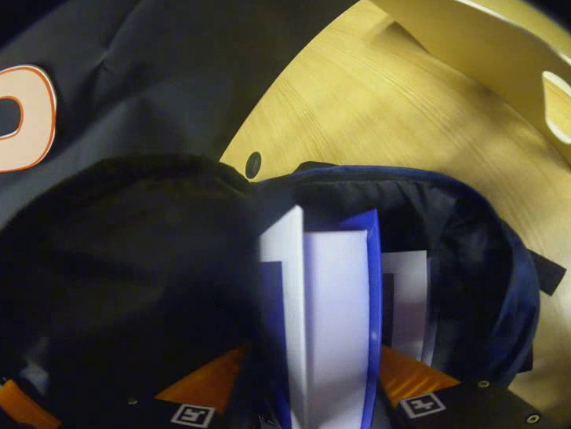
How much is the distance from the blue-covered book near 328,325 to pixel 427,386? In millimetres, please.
54 mm

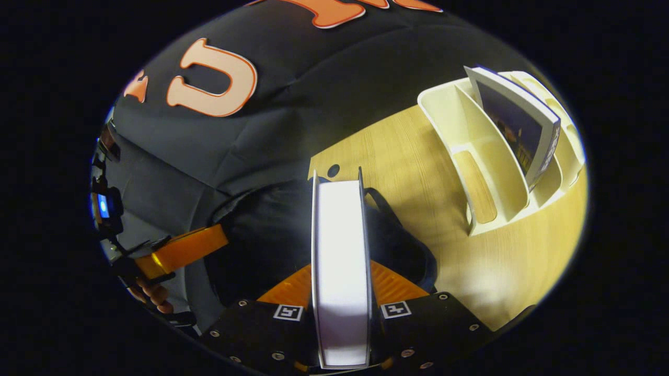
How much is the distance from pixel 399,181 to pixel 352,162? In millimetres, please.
182 mm

